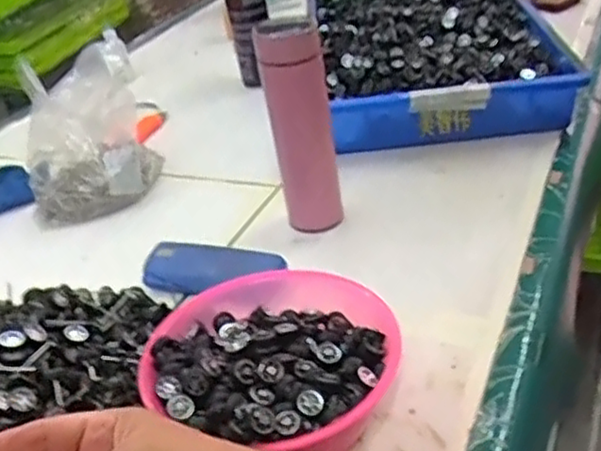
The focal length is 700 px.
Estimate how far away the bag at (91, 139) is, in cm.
90.4
